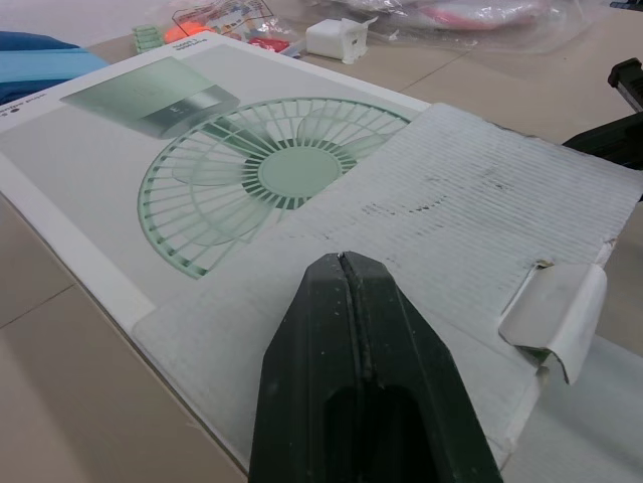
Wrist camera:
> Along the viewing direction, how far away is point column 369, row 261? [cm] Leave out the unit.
10.1
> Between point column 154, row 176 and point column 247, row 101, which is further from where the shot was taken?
point column 247, row 101
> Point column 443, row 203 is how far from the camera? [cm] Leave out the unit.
12.9
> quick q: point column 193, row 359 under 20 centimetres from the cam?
yes
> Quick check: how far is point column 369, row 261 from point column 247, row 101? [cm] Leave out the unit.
12.0
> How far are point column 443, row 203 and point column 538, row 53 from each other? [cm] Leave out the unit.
40.4
